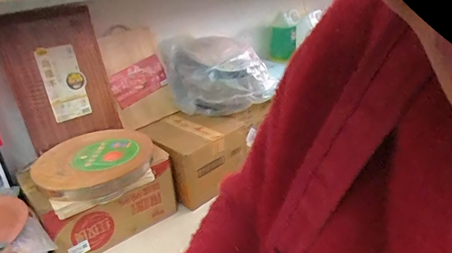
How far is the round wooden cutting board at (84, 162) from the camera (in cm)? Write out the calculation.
Endpoints: (30, 177), (153, 152)
Real size ≈ 39.2 cm
Size in the image = √((153 - 30)² + (177 - 152)²) = 126 px
Focal length ≈ 370 px
Distance = focal length · real size / size in the image = 370 · 39.2 / 126 = 115.1 cm
